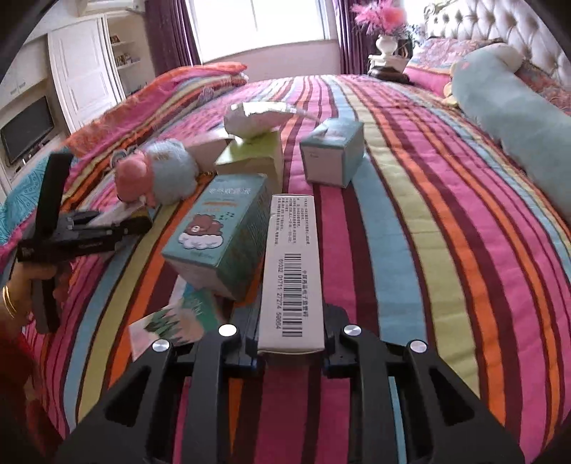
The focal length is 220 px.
<question>What's farther from the viewpoint: the spot at pixel <172, 157> or the spot at pixel <359, 303>? Answer in JSON.</question>
<answer>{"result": "spot at pixel <172, 157>"}</answer>
<question>What's farther from the viewpoint: the spot at pixel <440, 211> or the spot at pixel <197, 80>? Answer in JSON.</question>
<answer>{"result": "spot at pixel <197, 80>"}</answer>
<question>What's farther from the viewpoint: the spot at pixel <344, 176> or the spot at pixel <359, 246>? Answer in JSON.</question>
<answer>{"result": "spot at pixel <344, 176>"}</answer>
<question>how far away is the spot at pixel <281, 381> from the camera in this shot
[cm] Answer in JSON.</question>
<answer>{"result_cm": 10.6}</answer>
<question>What is the distance between the spot at pixel <281, 381> and the spot at pixel <440, 211>, measured point to point? [cm] Answer in JSON.</question>
<answer>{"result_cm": 19.5}</answer>
<question>Measure the spot at pixel <172, 157> to the spot at pixel <359, 246>, straight line. [cm] Answer in JSON.</question>
<answer>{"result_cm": 22.1}</answer>
